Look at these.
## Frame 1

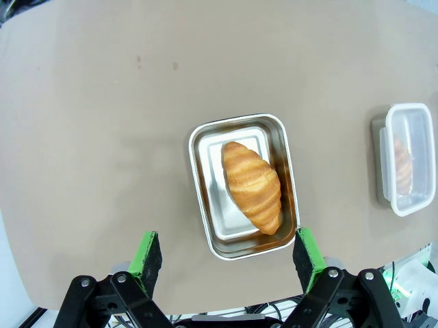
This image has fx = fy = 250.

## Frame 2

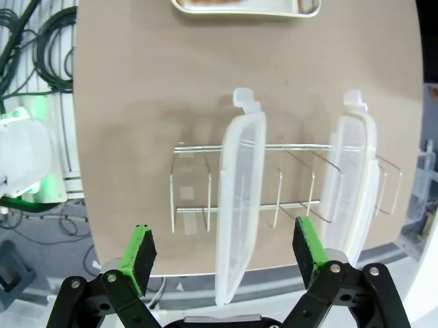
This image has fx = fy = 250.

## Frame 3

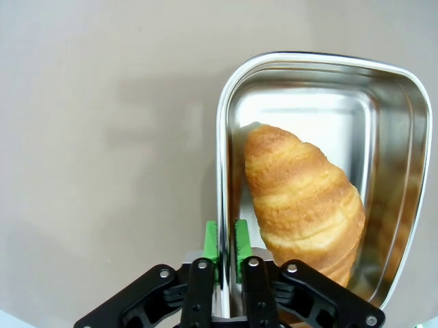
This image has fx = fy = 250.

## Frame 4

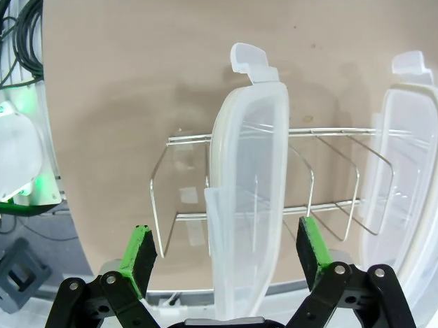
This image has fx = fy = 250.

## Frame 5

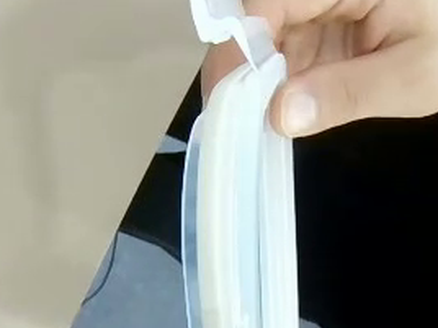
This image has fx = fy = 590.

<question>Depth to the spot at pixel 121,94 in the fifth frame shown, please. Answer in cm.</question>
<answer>56.1 cm</answer>
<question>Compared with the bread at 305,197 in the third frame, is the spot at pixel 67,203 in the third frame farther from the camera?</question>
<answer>yes</answer>
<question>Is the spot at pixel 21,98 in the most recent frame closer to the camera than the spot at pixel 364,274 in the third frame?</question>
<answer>no</answer>
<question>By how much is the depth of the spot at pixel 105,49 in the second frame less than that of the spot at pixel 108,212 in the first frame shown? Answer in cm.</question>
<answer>7.5 cm</answer>
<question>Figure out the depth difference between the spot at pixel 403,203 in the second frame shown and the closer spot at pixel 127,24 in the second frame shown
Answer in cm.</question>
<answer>13.5 cm</answer>
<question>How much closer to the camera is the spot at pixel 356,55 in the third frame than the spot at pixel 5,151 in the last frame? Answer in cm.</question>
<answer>34.8 cm</answer>
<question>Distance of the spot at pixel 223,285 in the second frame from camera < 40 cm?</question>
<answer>yes</answer>
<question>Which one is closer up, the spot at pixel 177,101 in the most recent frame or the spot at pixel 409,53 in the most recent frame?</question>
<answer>the spot at pixel 409,53 in the most recent frame</answer>
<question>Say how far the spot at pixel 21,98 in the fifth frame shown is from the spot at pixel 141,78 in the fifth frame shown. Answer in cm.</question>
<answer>12.3 cm</answer>
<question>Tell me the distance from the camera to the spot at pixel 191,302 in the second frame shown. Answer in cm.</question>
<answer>145.3 cm</answer>
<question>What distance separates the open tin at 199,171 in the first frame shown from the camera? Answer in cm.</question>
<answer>35.7 cm</answer>
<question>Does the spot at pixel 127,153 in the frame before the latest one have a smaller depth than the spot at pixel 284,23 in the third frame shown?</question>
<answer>no</answer>
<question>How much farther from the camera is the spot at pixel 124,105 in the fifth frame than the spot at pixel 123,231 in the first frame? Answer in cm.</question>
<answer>20.6 cm</answer>
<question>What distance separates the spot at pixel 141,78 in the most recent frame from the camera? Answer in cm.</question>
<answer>57.1 cm</answer>
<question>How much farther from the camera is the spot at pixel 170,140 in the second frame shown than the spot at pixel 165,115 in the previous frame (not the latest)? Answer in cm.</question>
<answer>7.5 cm</answer>
